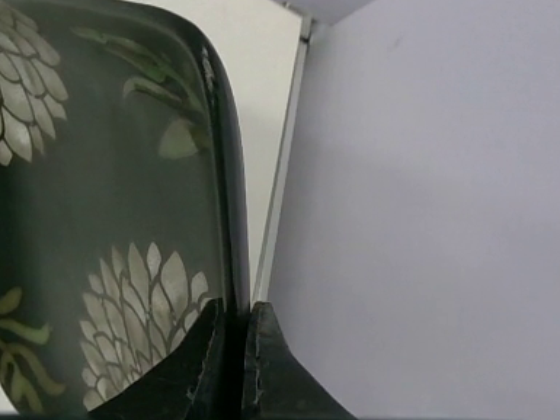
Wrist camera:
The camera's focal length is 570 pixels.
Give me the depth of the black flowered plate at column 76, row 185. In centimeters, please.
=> The depth is 20.3 centimeters.
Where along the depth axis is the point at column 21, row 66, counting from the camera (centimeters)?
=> Somewhere near 20.1 centimeters.
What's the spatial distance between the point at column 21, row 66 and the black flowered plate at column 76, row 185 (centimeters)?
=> Around 4.6 centimeters.
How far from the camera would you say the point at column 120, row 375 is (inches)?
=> It's roughly 8.4 inches from the lens.
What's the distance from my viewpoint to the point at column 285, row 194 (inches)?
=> Maybe 24.1 inches.
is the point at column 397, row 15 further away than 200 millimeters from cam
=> Yes
